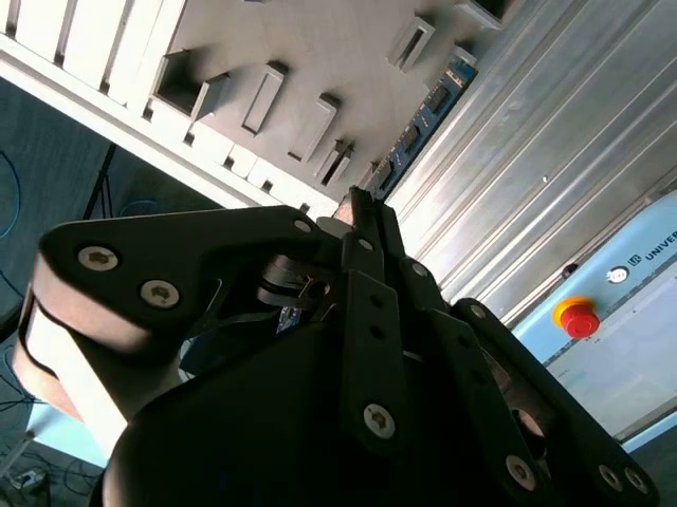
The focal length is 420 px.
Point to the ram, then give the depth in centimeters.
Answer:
[428, 111], 15.7 centimeters

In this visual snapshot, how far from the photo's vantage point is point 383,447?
0.063 metres

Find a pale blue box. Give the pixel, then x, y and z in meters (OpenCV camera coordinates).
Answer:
(635,329), at (0.279, 0.074, 0.388)

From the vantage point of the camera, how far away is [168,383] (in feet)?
0.243

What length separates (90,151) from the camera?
1252 millimetres

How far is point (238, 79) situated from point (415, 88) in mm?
140

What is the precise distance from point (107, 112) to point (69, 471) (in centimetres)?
249.0

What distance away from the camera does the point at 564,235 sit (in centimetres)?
38.1

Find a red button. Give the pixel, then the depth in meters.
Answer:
(577, 318), 0.357 meters

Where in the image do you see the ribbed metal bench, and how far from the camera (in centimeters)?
[550, 138], 34.0 centimeters

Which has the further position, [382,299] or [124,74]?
[124,74]

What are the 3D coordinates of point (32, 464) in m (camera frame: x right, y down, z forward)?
(-1.578, 1.110, 2.147)

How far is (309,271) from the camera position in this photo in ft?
0.376

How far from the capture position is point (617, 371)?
41.5 centimetres

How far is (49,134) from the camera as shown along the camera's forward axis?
124.0 cm

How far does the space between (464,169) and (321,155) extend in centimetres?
12.4

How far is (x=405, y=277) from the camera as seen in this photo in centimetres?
12.4

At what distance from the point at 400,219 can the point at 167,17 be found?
0.822ft

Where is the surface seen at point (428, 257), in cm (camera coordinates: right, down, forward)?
(8.9, 0.7, 40.5)

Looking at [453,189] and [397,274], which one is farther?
[453,189]
